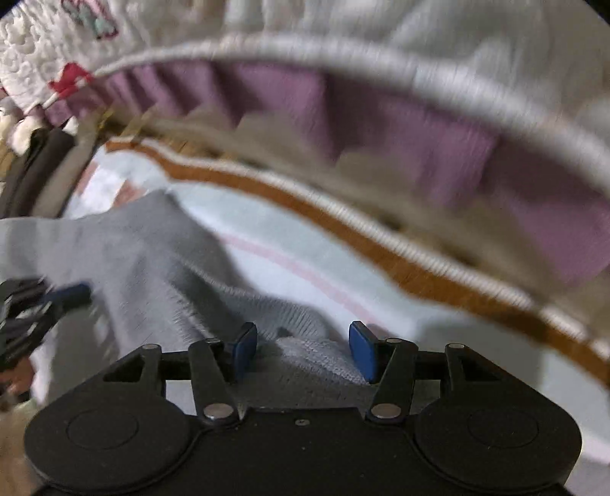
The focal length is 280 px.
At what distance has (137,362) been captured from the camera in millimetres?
76

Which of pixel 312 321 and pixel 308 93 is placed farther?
pixel 312 321

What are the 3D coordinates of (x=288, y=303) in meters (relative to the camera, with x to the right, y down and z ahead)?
(-0.007, 0.023, 0.157)

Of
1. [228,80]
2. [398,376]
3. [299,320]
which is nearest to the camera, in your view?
[398,376]

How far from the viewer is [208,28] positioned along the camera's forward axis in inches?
2.90

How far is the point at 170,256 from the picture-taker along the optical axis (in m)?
0.185

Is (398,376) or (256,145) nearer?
(398,376)

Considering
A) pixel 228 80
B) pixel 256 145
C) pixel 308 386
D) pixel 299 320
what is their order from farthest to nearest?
pixel 256 145
pixel 299 320
pixel 308 386
pixel 228 80

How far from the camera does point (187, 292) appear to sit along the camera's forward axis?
165 millimetres

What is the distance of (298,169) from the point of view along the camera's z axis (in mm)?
197

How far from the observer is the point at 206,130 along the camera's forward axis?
0.218m

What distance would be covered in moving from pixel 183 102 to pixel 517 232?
0.199 m

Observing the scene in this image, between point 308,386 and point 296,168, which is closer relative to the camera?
point 308,386

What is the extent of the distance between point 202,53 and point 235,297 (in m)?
0.131

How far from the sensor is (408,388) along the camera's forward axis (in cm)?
6.5

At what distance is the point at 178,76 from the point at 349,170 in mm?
113

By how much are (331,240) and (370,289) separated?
4.2 centimetres

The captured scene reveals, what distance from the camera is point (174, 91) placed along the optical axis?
0.137m

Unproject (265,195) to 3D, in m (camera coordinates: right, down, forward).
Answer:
(-0.029, -0.053, 0.217)

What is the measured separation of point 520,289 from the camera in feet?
0.437

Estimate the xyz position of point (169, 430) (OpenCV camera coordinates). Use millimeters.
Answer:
(-28, 36, 47)

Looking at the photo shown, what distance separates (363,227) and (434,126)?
11.5 centimetres

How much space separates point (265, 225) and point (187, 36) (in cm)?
14.6
